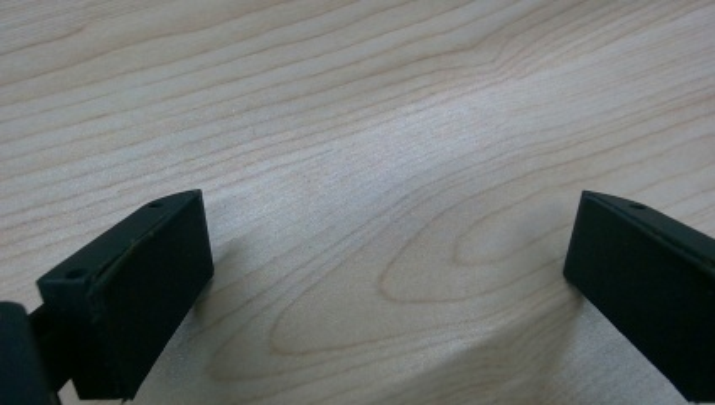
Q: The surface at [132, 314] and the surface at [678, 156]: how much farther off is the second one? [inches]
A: 2.7 in
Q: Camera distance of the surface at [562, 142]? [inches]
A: 5.3 in
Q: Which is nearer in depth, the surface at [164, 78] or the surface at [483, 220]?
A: The surface at [483, 220]
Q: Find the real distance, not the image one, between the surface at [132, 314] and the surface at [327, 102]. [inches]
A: 3.9 in
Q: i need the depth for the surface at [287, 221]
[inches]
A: 4.8 in
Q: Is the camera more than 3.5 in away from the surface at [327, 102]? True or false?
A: True
